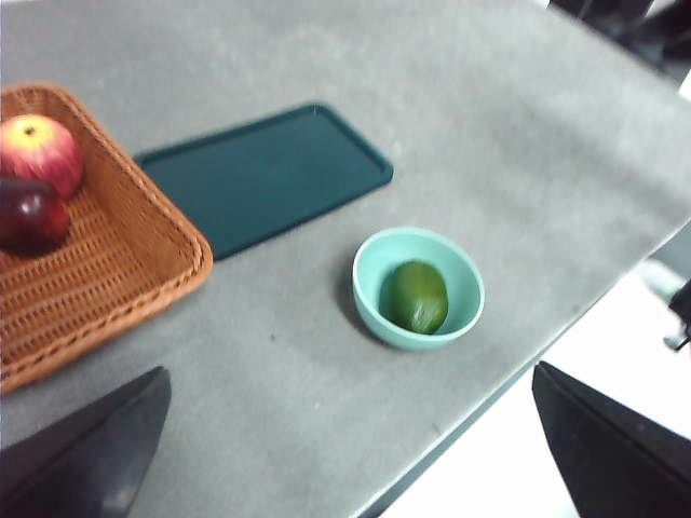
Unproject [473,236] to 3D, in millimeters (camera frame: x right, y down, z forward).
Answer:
(137, -26, 558)

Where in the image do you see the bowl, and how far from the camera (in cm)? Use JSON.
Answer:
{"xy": [466, 283], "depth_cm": 46.1}

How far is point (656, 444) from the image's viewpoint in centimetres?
8.2

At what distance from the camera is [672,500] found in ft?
0.246

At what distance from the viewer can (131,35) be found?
0.674 m

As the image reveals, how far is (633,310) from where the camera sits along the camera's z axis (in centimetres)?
54.1

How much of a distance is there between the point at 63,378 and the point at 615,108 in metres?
0.852

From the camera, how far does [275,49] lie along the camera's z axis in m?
0.723

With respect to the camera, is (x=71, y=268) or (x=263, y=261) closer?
(x=71, y=268)

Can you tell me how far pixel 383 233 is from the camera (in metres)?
0.465

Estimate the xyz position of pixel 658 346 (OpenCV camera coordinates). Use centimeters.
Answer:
(31.8, 9.2, 51.5)

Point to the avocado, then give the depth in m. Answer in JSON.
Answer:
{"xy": [418, 297], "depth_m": 0.436}

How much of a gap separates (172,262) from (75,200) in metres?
0.135

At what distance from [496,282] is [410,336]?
15.6 centimetres

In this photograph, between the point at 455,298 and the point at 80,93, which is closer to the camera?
the point at 455,298

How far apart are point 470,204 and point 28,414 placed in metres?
0.478

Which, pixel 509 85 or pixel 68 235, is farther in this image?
pixel 509 85

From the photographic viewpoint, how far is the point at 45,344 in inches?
14.87

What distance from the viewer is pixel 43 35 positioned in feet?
2.094
